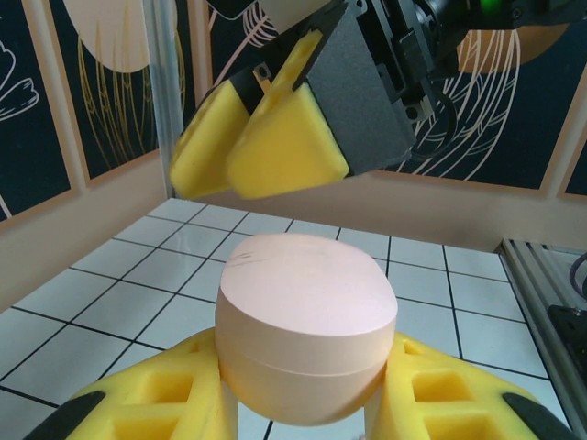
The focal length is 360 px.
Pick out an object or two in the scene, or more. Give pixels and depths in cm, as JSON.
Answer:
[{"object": "pink case", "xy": [305, 321], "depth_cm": 6.5}]

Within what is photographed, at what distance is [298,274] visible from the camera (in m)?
0.077

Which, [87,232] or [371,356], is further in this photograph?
[87,232]

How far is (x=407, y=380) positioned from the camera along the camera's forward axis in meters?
0.066

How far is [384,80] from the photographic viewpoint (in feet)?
0.460

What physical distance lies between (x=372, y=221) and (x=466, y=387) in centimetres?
73.7

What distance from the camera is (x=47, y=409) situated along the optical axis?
0.370 metres

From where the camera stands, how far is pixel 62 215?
0.580 meters

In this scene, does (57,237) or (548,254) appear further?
(548,254)

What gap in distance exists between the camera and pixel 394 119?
13.5cm

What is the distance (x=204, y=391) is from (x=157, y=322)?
0.467m

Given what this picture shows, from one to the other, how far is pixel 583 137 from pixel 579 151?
0.079ft

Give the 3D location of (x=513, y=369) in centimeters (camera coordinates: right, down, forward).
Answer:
(27.1, 18.1, 43.9)

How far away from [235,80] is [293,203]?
63.5 cm

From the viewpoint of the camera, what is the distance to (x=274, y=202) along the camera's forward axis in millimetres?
826

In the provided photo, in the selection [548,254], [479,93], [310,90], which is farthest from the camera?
[548,254]

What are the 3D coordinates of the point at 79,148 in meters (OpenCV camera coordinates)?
(-0.350, -0.120, 0.592)

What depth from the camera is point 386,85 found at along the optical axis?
0.462 ft
